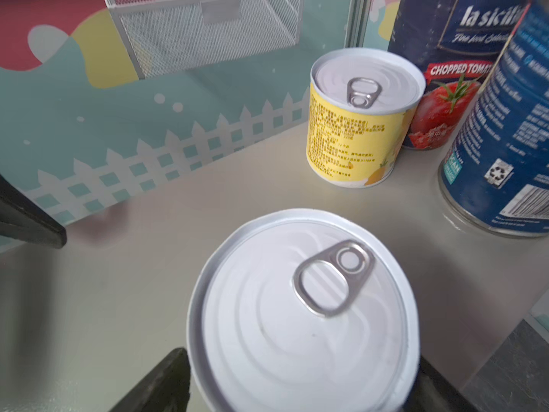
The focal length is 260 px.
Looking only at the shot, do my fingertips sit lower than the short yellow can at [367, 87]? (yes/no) Yes
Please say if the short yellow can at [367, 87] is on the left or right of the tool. Right
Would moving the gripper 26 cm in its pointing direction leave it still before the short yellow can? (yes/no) No
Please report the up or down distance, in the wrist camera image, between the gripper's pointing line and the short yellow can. Up by 8.4 cm
